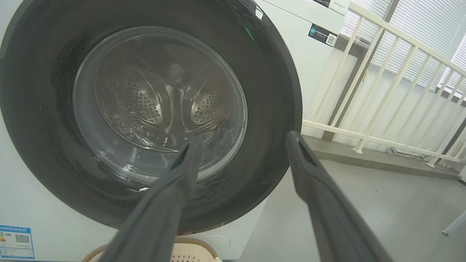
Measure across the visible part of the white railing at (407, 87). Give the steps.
Physical span ≈ 91.8 cm
Edge pixels: (380, 144), (428, 47)
Apparent span = √((428 − 380)² + (144 − 47)²) = 108 px
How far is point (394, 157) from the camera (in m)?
2.10
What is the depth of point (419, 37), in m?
1.74
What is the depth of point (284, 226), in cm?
88.4
